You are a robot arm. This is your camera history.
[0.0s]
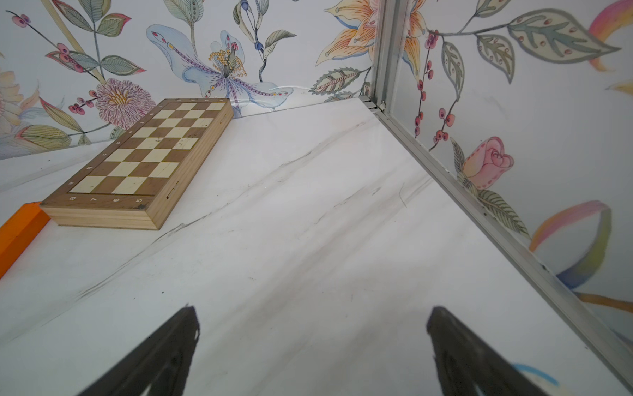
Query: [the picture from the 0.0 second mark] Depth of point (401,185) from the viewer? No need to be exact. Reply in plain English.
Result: I'd estimate 280 millimeters.
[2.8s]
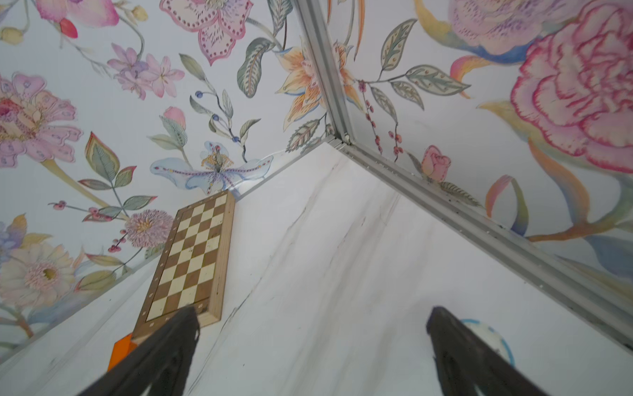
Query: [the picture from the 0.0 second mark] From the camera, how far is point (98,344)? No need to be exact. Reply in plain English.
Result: Its depth is about 170 millimeters.
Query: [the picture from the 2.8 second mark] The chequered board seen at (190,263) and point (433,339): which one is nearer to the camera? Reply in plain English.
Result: Pretty sure it's point (433,339).
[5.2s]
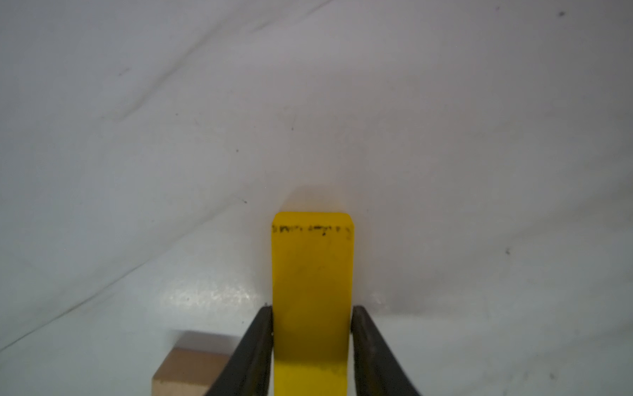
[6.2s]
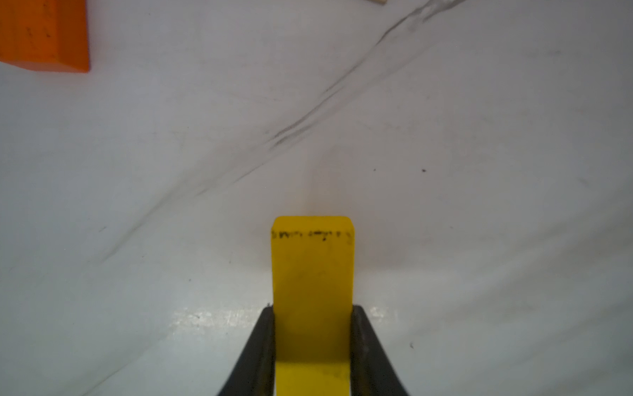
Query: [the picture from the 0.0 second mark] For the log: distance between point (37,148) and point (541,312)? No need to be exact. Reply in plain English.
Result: Straight line: 700 millimeters.
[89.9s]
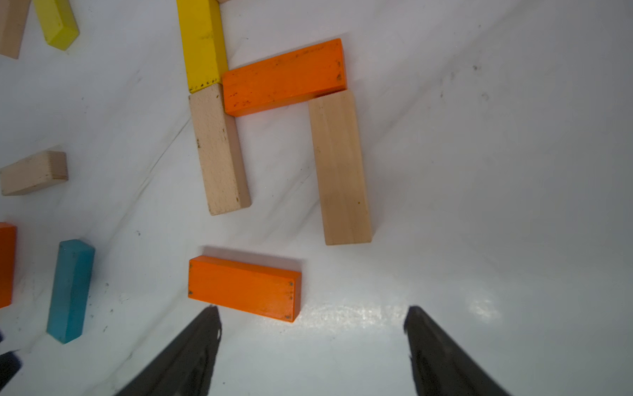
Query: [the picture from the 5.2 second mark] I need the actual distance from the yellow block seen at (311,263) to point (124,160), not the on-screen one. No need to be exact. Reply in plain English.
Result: Just about 80 millimeters.
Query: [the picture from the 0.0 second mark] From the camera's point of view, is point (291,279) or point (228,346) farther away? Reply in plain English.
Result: Looks like point (291,279).
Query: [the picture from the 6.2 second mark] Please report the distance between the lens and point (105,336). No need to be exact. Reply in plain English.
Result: Close to 122 millimeters.
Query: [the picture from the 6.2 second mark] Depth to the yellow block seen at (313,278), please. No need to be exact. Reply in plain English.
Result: 82 millimeters from the camera.
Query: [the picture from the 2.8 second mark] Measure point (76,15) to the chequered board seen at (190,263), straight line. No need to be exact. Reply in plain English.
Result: Just about 367 millimeters.
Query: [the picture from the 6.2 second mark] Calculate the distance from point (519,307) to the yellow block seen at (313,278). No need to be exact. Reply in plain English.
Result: Close to 113 millimeters.
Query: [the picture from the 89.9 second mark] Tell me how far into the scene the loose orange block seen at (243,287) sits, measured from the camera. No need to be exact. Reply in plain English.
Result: The loose orange block seen at (243,287) sits about 170 millimeters away.
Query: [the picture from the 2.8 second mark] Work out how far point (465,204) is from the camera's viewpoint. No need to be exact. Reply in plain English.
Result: I'd say 373 millimeters.
